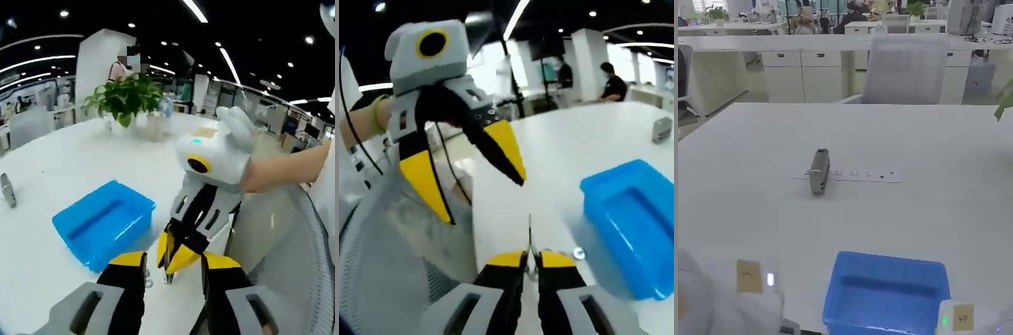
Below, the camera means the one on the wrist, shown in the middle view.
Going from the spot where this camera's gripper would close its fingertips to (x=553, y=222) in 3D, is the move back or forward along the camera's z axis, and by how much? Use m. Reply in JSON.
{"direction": "forward", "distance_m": 0.069}

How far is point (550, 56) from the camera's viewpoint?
1341mm

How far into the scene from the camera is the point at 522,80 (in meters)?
3.616

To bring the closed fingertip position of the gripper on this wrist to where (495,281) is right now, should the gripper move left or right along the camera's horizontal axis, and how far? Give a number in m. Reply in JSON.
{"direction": "left", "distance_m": 0.032}

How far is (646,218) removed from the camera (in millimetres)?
124

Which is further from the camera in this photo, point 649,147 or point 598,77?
point 598,77

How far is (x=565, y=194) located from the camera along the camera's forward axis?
22.4 cm

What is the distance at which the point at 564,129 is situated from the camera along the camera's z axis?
0.460m

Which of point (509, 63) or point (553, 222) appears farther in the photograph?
point (509, 63)

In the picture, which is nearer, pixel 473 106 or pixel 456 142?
pixel 473 106

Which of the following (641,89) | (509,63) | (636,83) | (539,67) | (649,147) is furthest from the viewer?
(636,83)

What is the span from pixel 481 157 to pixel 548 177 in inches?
9.51

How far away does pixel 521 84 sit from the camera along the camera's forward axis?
3670 mm

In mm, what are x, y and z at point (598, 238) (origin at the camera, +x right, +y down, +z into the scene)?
(111, 87, 141)

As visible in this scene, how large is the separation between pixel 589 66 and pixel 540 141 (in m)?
3.739

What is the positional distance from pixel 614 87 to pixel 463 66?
220.9 centimetres

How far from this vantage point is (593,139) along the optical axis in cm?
35.1

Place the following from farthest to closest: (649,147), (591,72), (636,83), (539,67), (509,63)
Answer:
(636,83) → (591,72) → (539,67) → (509,63) → (649,147)

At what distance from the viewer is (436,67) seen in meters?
0.103

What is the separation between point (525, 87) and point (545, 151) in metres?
4.059

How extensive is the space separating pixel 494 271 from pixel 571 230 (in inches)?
5.41

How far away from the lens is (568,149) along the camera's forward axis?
0.341m

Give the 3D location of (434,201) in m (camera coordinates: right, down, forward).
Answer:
(-0.040, 0.017, 0.073)

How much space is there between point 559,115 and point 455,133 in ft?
13.019

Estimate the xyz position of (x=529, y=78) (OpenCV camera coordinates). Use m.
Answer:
(0.534, -2.514, 3.599)

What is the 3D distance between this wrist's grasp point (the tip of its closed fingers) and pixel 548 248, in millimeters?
54

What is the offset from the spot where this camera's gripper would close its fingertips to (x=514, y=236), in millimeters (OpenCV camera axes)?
(-16, 24, 71)
